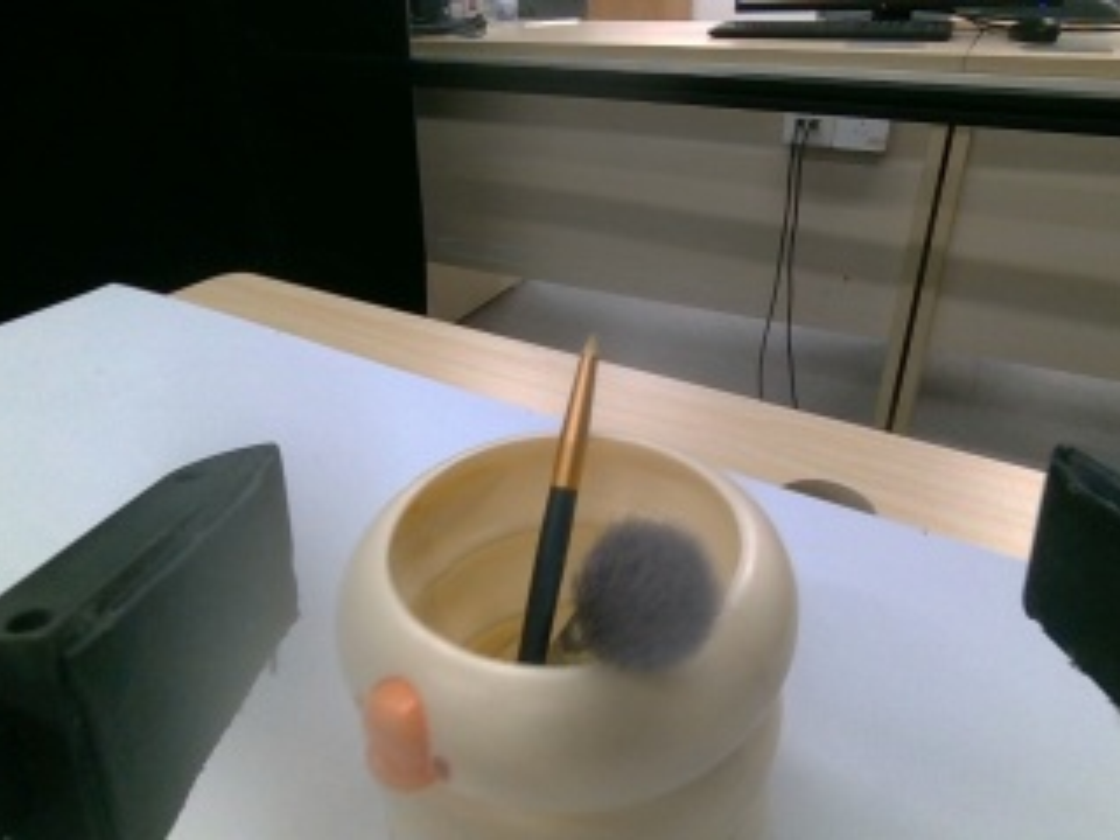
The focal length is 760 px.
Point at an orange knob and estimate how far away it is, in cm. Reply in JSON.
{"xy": [397, 733], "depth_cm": 13.7}
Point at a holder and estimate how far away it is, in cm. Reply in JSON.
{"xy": [568, 698], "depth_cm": 13.3}
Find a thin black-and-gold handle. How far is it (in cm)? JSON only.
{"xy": [558, 509], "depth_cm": 17.9}
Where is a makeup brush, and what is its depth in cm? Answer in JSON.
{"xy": [649, 593], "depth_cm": 11.8}
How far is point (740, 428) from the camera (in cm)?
42.1
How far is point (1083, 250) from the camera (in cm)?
118.5
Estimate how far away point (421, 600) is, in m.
0.20
